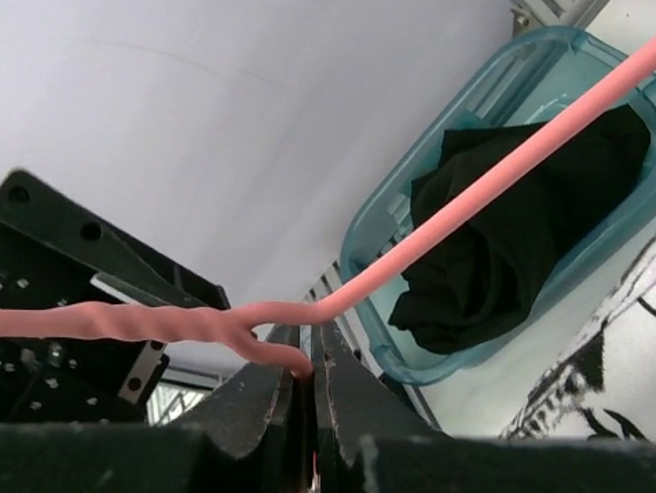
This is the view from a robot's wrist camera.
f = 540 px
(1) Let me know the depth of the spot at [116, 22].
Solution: 50.7 cm
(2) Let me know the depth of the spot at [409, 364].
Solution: 55.3 cm
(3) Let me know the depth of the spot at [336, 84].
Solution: 61.6 cm
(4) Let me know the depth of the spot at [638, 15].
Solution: 55.6 cm
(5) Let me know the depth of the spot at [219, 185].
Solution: 65.8 cm
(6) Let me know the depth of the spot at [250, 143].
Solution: 63.4 cm
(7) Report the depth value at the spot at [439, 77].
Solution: 65.4 cm
